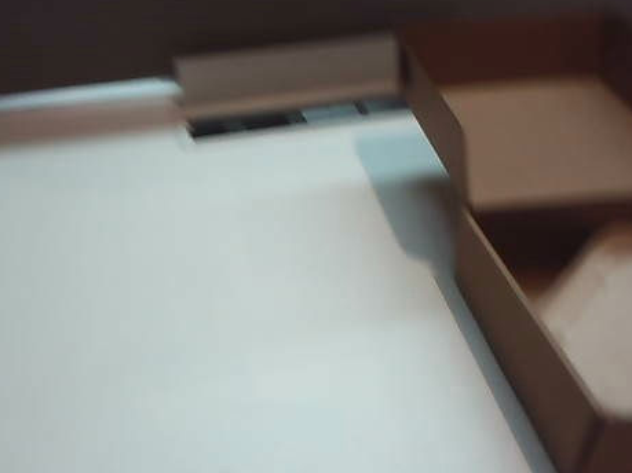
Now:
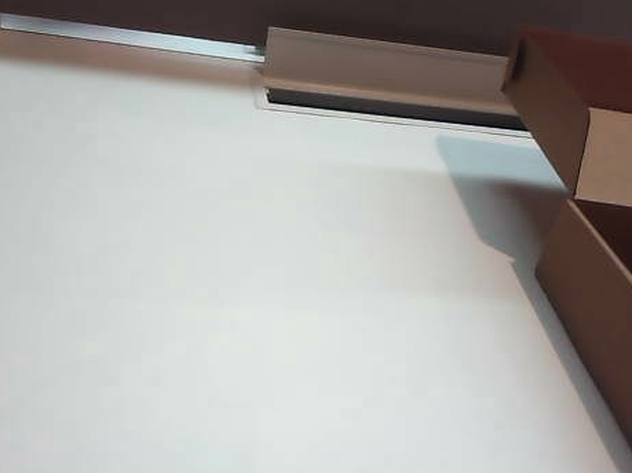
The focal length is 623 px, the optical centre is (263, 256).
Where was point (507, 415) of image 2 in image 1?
[433, 440]
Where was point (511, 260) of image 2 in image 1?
[432, 271]
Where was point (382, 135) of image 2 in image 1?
[303, 149]
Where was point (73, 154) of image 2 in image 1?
[14, 255]
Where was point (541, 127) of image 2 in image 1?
[436, 135]
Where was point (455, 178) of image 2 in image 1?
[374, 183]
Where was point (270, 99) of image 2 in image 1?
[193, 134]
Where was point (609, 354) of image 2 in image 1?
[516, 359]
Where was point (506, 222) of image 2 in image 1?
[425, 222]
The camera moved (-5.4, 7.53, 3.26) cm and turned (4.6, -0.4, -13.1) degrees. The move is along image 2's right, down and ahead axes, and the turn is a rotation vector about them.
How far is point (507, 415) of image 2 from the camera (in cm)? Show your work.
Match in image 1: (433, 440)
Lens distortion: small
Without the rotation = (433, 440) rotated by (-4.6, 0.4, 13.1) degrees = (389, 532)
Shift in x = 389 - 507 = -118 px
Pixels from centre = 389 - 263 = 126 px
Depth = (focal length * move right - pixels from centre * move ahead) / shift = (623 * (-5.4) - 126 * 3.26) / (-118) = (-3364.2 - 410.76) / (-118) = -3774.96 / (-118) = 32.0 cm
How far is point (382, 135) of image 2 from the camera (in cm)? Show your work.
Match in image 1: (303, 149)
Lens distortion: small
Without the rotation = (303, 149) rotated by (-4.6, 0.4, 13.1) degrees = (324, 212)
Shift in y = 212 - 135 = 77 px
Pixels from centre = 212 - 256 = -44 px
Depth = (focal length * move down - pixels from centre * move ahead) / shift = (623 * 7.53 - (-44) * 3.26) / 77 = (4691.19 - (-143.44)) / 77 = 4834.63 / 77 = 62.8 cm
